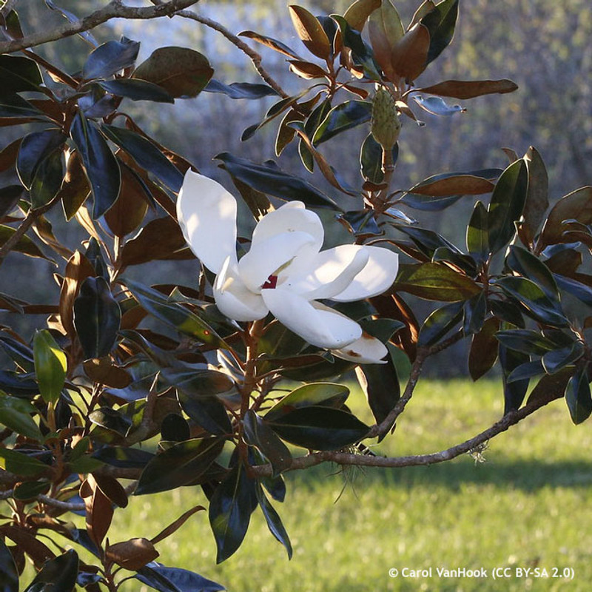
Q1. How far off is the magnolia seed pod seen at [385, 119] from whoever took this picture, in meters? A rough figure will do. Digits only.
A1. 1.39

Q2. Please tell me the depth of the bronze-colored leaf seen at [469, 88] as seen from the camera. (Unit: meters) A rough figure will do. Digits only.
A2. 1.54

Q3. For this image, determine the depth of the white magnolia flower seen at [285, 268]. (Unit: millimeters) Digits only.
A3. 1205

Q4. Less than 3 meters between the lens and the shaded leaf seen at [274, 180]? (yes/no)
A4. Yes.

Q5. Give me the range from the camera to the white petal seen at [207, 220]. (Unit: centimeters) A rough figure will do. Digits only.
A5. 122

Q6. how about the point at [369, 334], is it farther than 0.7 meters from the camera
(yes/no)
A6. Yes.

